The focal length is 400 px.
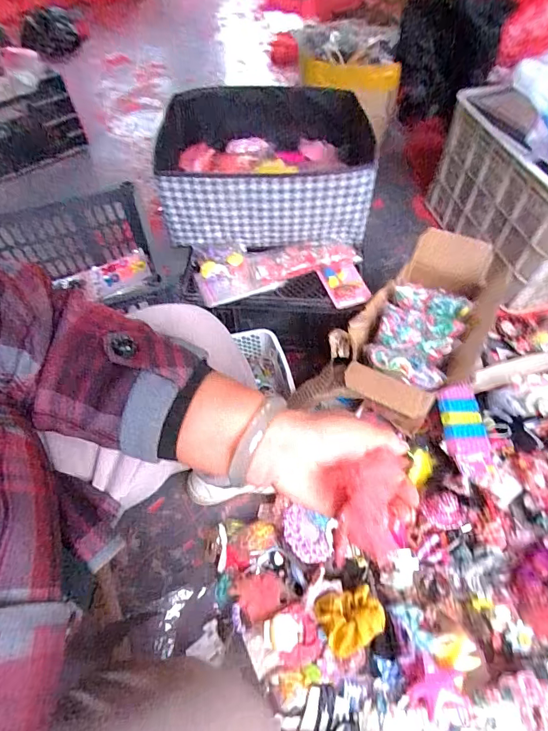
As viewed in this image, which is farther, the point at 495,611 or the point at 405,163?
the point at 405,163

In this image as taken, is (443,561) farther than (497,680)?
Yes

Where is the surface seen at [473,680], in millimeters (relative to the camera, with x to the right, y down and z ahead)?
(289, 457, 574)

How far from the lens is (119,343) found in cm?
29.0

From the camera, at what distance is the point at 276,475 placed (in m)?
0.290

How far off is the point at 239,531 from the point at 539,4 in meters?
1.559

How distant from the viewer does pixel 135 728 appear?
24.7cm

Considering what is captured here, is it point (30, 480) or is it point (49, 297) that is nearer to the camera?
point (30, 480)

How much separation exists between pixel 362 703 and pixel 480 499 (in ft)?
1.256

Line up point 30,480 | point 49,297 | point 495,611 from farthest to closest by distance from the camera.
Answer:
point 495,611 → point 49,297 → point 30,480

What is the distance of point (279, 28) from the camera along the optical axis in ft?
6.504

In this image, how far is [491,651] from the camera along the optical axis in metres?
0.628

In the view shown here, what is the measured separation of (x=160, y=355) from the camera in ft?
0.957

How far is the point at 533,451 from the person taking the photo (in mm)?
759

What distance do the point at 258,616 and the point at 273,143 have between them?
99.7cm

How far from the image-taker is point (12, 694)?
18.4 centimetres

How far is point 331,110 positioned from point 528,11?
0.758m

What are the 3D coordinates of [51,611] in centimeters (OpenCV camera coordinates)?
(-12.1, 13.4, 21.5)

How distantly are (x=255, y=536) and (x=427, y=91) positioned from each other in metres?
1.451

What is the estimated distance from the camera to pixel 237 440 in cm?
28.7

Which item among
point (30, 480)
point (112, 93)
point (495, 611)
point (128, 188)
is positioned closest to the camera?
point (30, 480)

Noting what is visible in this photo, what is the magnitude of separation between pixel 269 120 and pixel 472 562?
1.008 meters

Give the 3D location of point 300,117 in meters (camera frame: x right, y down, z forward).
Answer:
(0.062, -0.577, 0.922)
